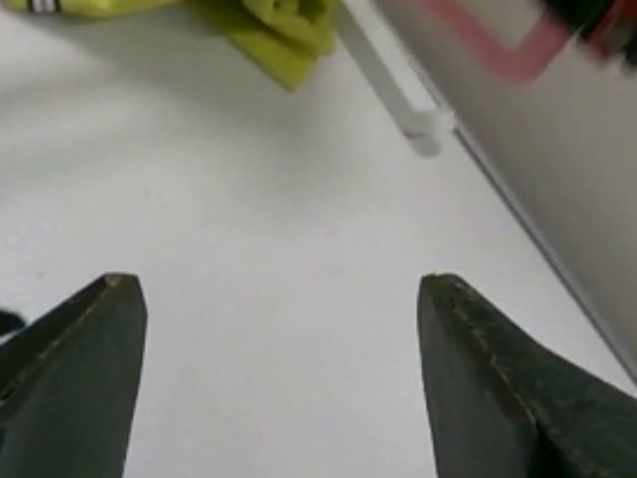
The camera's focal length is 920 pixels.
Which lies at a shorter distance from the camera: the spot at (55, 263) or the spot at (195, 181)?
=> The spot at (55, 263)
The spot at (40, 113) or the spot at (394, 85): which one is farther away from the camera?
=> The spot at (394, 85)
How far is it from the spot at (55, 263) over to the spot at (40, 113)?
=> 9.2 cm
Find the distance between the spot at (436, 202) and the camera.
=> 65.3 cm
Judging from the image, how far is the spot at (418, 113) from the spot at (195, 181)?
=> 20.1 cm
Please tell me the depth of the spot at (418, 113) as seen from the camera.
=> 66.3 cm
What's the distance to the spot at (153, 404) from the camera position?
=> 44.9 cm
